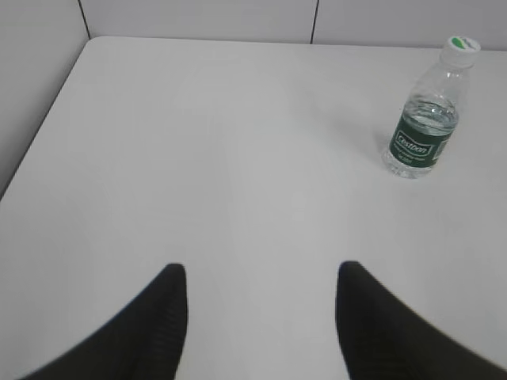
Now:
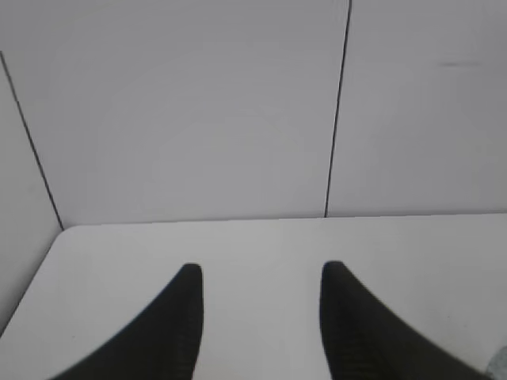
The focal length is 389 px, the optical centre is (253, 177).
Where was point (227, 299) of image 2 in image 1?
[228, 89]
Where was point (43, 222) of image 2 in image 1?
[75, 24]
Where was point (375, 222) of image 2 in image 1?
[352, 48]
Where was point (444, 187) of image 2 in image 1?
[414, 21]
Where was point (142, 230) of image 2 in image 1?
[157, 42]
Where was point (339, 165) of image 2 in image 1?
out of view
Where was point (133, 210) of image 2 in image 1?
[149, 24]
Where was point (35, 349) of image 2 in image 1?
[84, 107]
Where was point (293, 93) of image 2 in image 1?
out of view
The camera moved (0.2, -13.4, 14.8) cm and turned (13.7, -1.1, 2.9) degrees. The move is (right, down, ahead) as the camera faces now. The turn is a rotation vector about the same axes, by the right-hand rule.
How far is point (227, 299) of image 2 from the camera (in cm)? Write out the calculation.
Match in image 1: (228, 89)
Lens distortion: small
Without the rotation = (228, 89) rotated by (-13.7, 1.1, -2.9) degrees = (234, 185)
Parallax in y = 185 − 299 = -114 px
Pixels from centre = 185 − 177 = 8 px
Depth = (focal length × move down − pixels from centre × move ahead) ÷ parallax = (389 × (-13.4) − 8 × 14.8) ÷ (-114) = (-5212.6 − 118.4) ÷ (-114) = -5331 ÷ (-114) = 46.8 cm
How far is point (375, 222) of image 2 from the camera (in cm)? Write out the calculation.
Match in image 1: (352, 48)
Lens distortion: small
Without the rotation = (352, 48) rotated by (-13.7, 1.1, -2.9) degrees = (351, 140)
Parallax in y = 140 − 222 = -82 px
Pixels from centre = 140 − 177 = -37 px
Depth = (focal length × move down − pixels from centre × move ahead) ÷ parallax = (389 × (-13.4) − (-37) × 14.8) ÷ (-82) = (-5212.6 − (-547.6)) ÷ (-82) = -4665 ÷ (-82) = 56.9 cm
